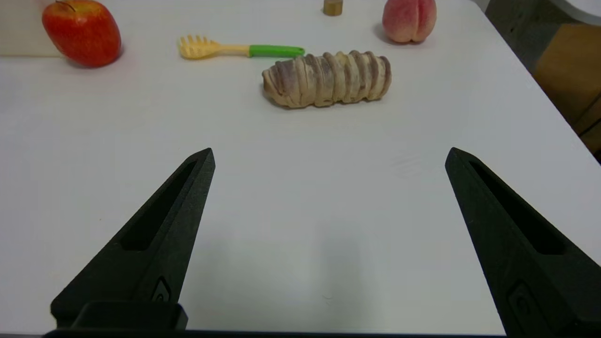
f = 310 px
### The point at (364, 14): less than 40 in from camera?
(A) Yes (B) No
A

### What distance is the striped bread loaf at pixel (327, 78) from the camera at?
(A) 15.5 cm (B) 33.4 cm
B

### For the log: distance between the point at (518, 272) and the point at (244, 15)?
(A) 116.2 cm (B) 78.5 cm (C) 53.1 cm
C

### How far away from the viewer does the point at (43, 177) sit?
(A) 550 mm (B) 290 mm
B

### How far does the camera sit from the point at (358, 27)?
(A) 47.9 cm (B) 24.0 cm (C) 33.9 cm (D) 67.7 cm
A

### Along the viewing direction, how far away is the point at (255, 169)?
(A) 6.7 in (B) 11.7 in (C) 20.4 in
B

